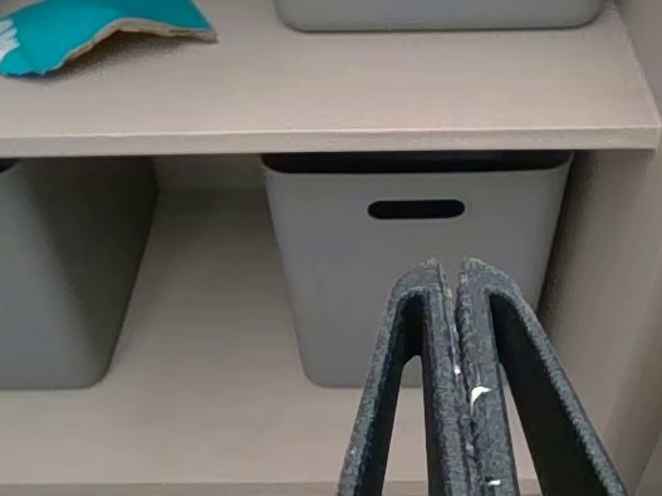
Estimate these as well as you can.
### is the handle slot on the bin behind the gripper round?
No, it's a wide oblong slot.

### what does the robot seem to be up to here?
The gripper appears to be reaching toward a shelf with storage bins, possibly to pick or place something.

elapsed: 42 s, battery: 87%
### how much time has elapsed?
42 s

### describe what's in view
A dark two-fingered gripper in front of pale shelves holding grey bins, with a teal packet on the upper shelf at the left.

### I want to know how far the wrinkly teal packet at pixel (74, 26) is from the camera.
0.574 meters

